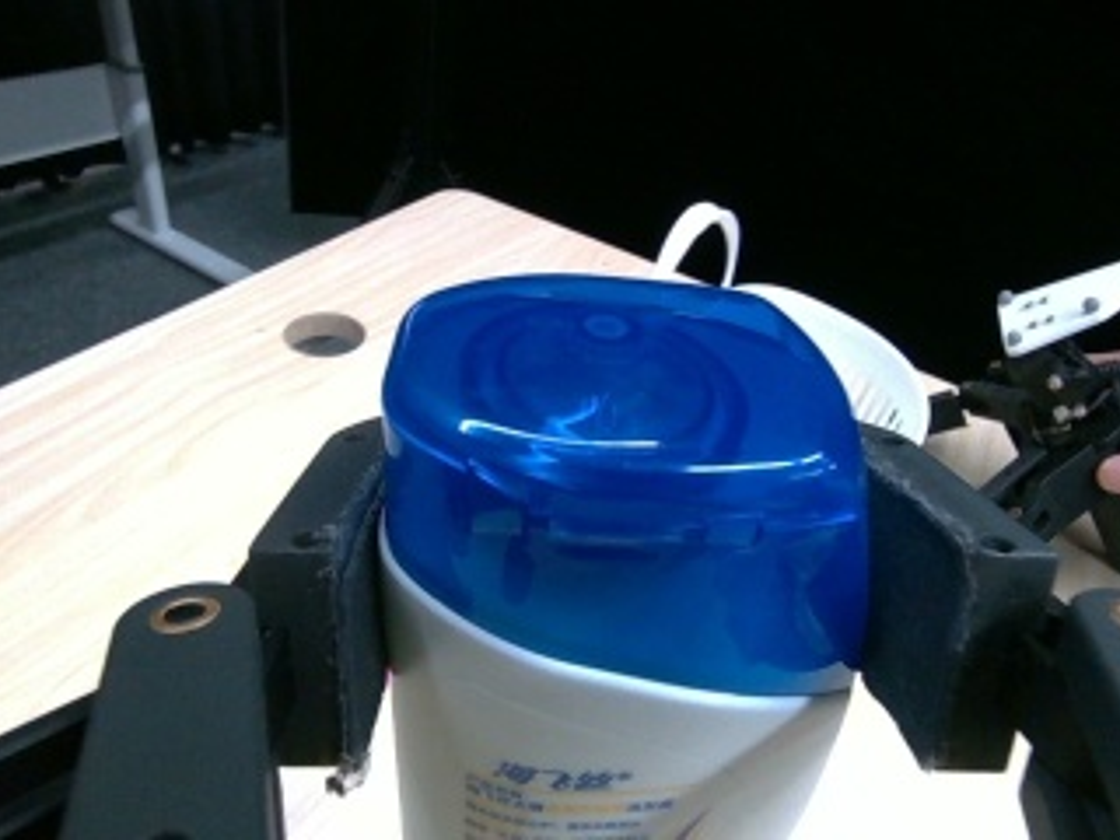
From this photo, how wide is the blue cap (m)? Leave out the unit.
0.048

